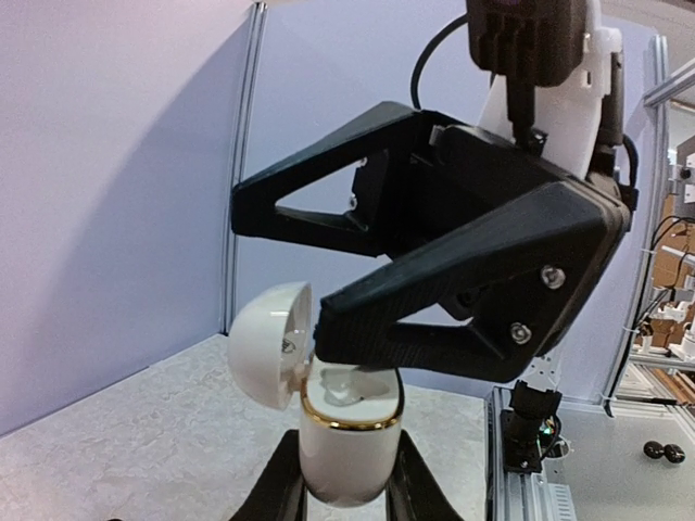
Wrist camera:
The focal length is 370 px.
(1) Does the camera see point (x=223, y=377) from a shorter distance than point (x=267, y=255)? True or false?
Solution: True.
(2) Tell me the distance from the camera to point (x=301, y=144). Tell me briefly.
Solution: The distance between the lens and point (x=301, y=144) is 88.8 cm.
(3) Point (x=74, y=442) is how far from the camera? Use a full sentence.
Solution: As far as I can tell, point (x=74, y=442) is 42.5 cm from the camera.
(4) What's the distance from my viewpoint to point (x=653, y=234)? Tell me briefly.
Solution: Along the camera's viewing axis, point (x=653, y=234) is 61.6 cm out.
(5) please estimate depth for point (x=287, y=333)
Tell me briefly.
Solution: The scene depth at point (x=287, y=333) is 8.1 cm.
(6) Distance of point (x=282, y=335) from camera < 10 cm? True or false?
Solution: True.
